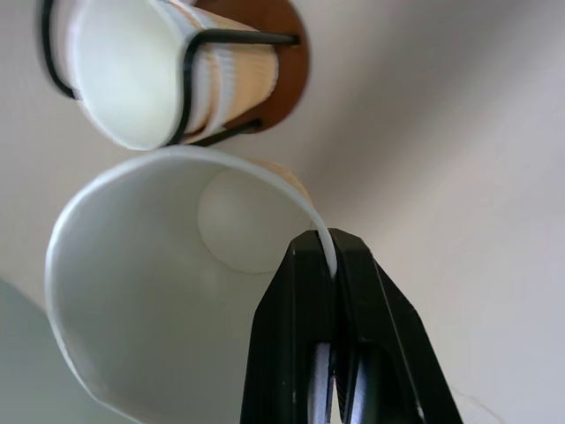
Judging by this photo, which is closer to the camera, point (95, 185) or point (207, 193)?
point (95, 185)

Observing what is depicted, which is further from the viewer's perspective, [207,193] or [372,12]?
[372,12]

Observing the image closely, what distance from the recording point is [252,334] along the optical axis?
64 mm

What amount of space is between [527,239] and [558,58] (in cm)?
11.4

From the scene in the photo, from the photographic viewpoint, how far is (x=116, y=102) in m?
0.18

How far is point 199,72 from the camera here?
0.16 m

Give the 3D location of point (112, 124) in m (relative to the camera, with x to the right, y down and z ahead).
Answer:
(-0.095, -0.049, 0.193)

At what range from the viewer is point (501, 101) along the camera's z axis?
210 millimetres

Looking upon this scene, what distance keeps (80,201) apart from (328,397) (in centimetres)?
6.2

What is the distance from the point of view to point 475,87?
0.21 m

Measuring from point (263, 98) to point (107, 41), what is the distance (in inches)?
4.22

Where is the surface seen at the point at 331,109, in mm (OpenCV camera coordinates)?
(35, -74, 247)

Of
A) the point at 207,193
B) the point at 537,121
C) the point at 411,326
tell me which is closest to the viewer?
the point at 411,326

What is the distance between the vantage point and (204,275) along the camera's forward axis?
5.71 inches

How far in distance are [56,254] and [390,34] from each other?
0.716 feet

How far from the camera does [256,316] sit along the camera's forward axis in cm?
6.6

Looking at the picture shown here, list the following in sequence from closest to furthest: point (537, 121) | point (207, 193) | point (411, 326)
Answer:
point (411, 326) → point (207, 193) → point (537, 121)

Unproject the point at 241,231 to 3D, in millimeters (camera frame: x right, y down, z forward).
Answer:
(-18, 8, 153)

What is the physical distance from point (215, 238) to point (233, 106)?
0.09 metres

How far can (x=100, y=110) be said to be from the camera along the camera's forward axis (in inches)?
7.51

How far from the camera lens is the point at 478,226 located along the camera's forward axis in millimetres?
245

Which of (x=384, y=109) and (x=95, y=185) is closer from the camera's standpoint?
(x=95, y=185)

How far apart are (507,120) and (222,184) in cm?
18.3
